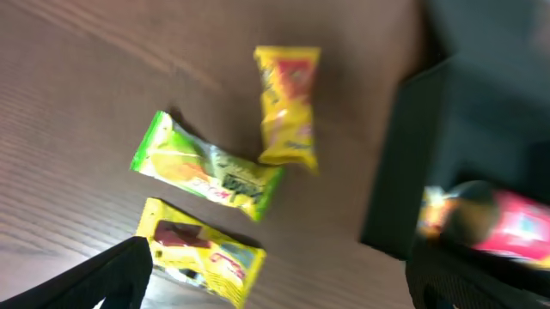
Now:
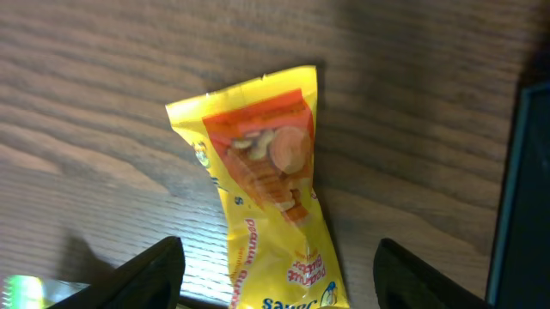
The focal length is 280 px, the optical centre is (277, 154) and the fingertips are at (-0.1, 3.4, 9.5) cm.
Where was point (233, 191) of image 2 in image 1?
[278, 91]
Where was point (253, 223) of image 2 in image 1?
[281, 109]
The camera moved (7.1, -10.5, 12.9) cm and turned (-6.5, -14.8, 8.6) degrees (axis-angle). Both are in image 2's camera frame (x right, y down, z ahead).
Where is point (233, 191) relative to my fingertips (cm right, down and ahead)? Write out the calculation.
Same point in image 1: (278, 91)
Lens distortion: small
With the camera's turn undone = (278, 91) rotated by (6.5, 14.8, -8.6) degrees = (340, 49)
Shift in y = 49 - 191 = -142 px
Pixels from centre = 49 - 154 = -105 px
Depth = (focal length * move down - pixels from centre * move ahead) / shift = (280 * (-10.5) - (-105) * 12.9) / (-142) = (-2940 - (-1354.5)) / (-142) = -1585.5 / (-142) = 11.2 cm
Right of the camera = (x - centre x) * depth / focal length = (233 - 277) * 11.2 / 280 = -1.8 cm
Down from the camera = (y - centre y) * depth / focal length = (191 - 154) * 11.2 / 280 = 1.5 cm
From the fingertips = (right, down, depth) - fingertips = (-1.8, 1.5, 11.2) - (-0.1, 3.4, 9.5) = (-1.7, -1.9, 1.7) cm
Between the fingers? no
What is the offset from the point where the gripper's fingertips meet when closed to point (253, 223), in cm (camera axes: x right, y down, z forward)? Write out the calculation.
Same point in image 1: (281, 109)
Lens distortion: small
With the camera's turn undone = (281, 109) rotated by (6.5, 14.8, -8.6) degrees = (346, 68)
Shift in y = 68 - 223 = -155 px
Pixels from centre = 68 - 154 = -86 px
Depth = (focal length * move down - pixels from centre * move ahead) / shift = (280 * (-10.5) - (-86) * 12.9) / (-155) = (-2940 - (-1109.4)) / (-155) = -1830.6 / (-155) = 11.8 cm
Right of the camera = (x - centre x) * depth / focal length = (253 - 277) * 11.8 / 280 = -1.0 cm
Down from the camera = (y - centre y) * depth / focal length = (223 - 154) * 11.8 / 280 = 2.9 cm
From the fingertips = (right, down, depth) - fingertips = (-1.0, 2.9, 11.8) - (-0.1, 3.4, 9.5) = (-0.9, -0.5, 2.3) cm
Between the fingers? no
